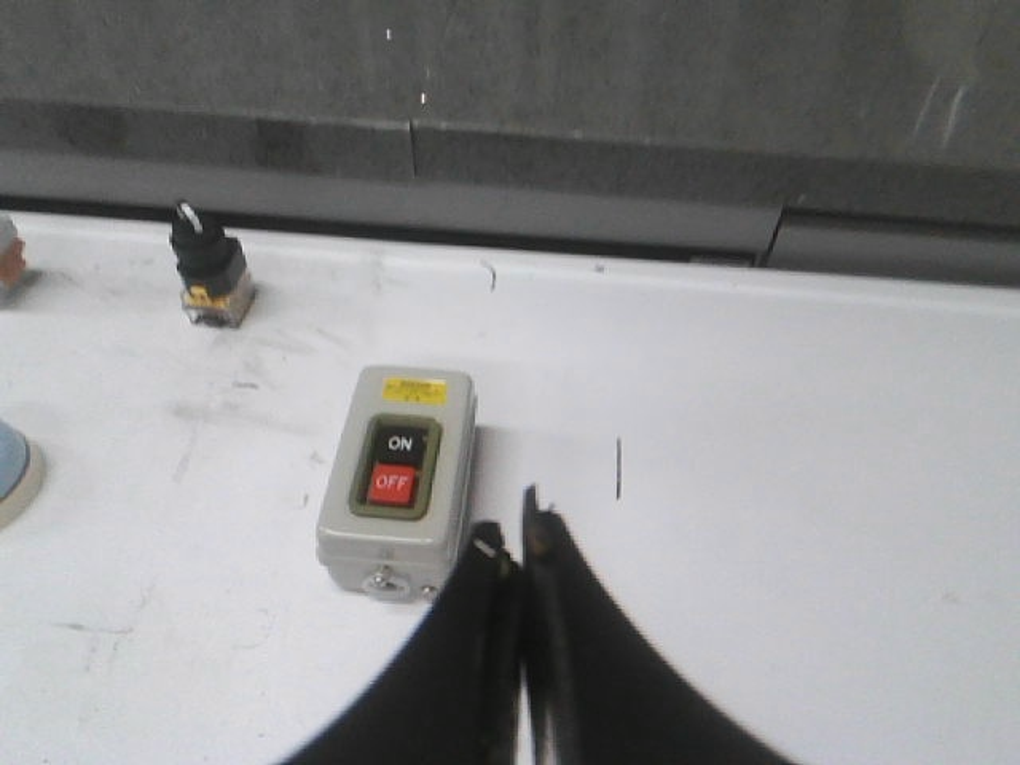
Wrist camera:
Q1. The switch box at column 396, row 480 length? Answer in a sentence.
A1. The overall length of the switch box at column 396, row 480 works out to 4.1 inches.

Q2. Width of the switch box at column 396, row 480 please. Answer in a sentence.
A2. The real-world width of the switch box at column 396, row 480 is close to 2.3 inches.

